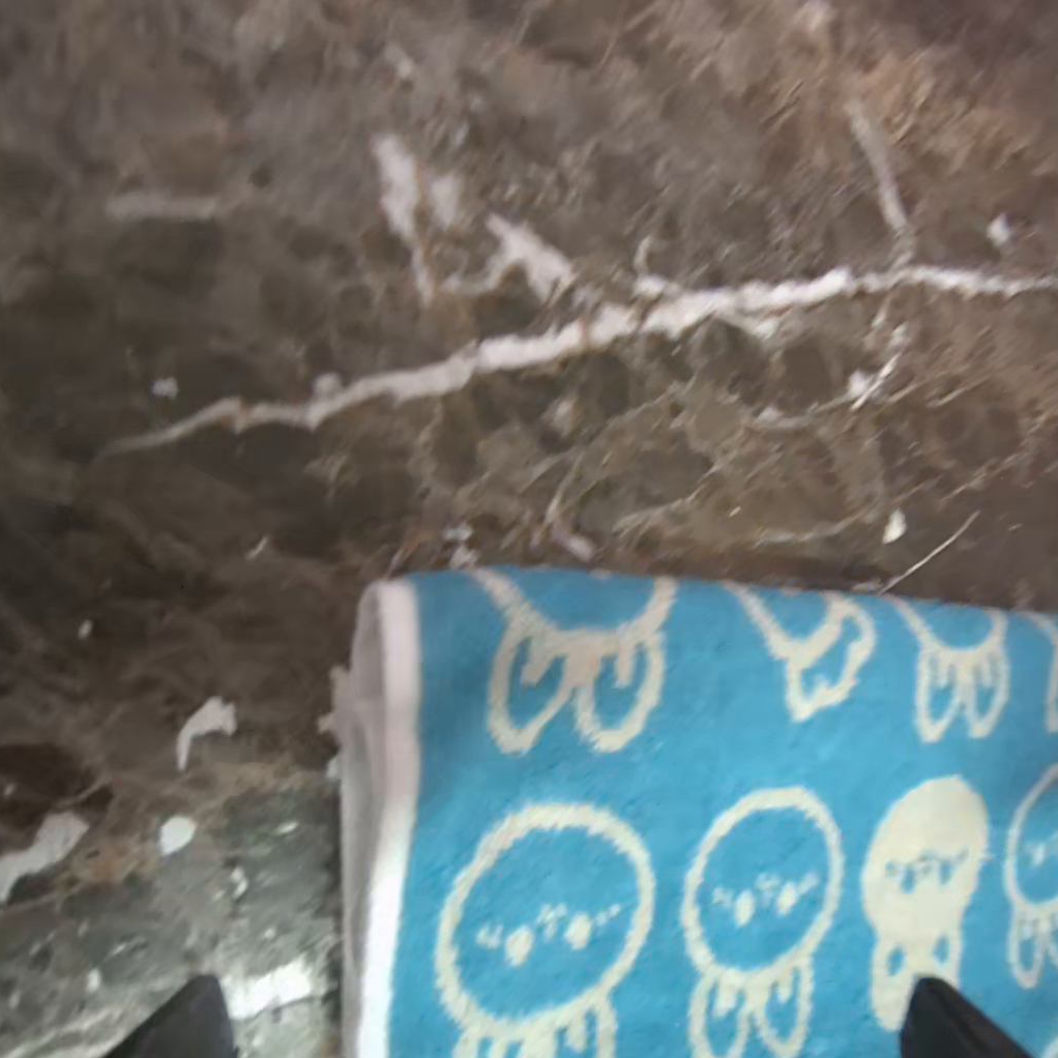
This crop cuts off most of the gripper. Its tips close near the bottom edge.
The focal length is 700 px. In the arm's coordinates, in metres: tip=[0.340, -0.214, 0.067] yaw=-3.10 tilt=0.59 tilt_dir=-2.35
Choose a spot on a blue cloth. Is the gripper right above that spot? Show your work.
Blue cloth: pixel (755, 893)
Going straight down, the gripper lands at: (453, 891)
Offset right in the image ≈ 0.076 m
Offset up in the image ≈ -0.017 m
Image right, in the arm's axes = (cos(yaw), sin(yaw)) = (cos(-3.10), sin(-3.10)) = (-0.999, -0.042)
Image up, in the arm's axes = (-sin(yaw), cos(yaw)) = (0.042, -0.999)
Move = offset right × image right + offset up × image up = 0.076 × (-0.999, -0.042) + (-0.017) × (0.042, -0.999) = (-0.077, 0.014) m
New position = tip + move = (0.340, -0.214) + (-0.077, 0.014) = (0.263, -0.200) m
Length of the move = √((-0.077)² + 0.014²) = 0.078 m
Lined up (within 0.02 m)? 0.078 ≥ 0.02, so no
